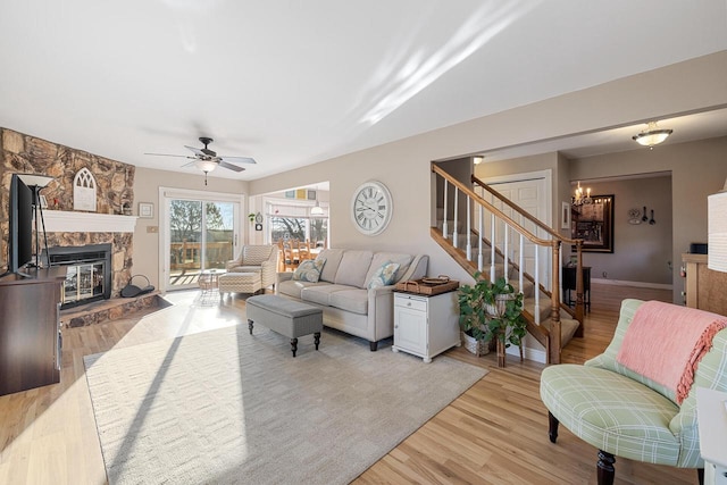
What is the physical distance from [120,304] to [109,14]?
4.36 m

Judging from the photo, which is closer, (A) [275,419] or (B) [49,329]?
(A) [275,419]

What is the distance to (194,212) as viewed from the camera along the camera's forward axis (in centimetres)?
676

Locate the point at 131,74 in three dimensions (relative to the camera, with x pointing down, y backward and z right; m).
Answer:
(-1.30, -2.46, -1.80)

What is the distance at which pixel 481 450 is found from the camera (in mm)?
1804

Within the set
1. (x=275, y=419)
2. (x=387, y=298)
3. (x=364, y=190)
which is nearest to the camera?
(x=275, y=419)

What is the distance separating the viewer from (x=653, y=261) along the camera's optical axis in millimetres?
7027

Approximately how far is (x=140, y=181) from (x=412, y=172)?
203 inches

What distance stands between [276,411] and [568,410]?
5.72 ft

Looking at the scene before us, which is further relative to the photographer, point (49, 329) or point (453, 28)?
point (49, 329)

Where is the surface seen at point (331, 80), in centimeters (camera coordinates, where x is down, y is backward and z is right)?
(-131, -256, -26)

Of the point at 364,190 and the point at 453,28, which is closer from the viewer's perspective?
the point at 453,28

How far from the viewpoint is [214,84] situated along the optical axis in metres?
2.65

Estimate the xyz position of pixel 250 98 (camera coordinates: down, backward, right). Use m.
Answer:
(-1.33, -2.93, -1.04)

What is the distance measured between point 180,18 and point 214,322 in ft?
11.8

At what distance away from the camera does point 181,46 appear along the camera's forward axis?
210 cm

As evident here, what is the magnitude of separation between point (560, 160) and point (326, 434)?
5.20m

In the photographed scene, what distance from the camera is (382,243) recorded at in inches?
175

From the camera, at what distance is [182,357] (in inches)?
123

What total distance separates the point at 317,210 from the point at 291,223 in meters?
1.15

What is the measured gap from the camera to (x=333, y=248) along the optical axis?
5137mm

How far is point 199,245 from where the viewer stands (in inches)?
269

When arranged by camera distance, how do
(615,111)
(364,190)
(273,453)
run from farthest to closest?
(364,190), (615,111), (273,453)
